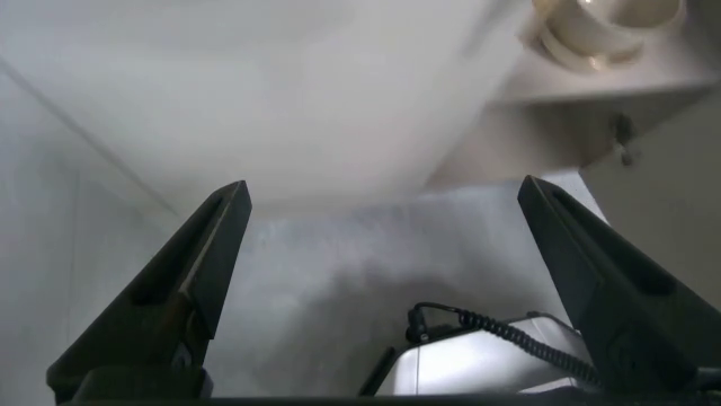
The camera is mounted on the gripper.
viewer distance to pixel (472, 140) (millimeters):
713
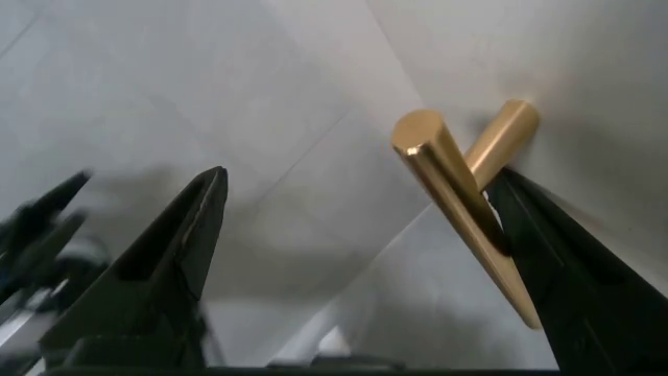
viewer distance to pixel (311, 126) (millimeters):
586
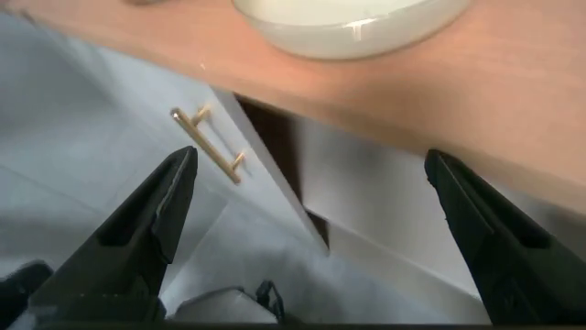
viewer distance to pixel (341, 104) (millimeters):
150
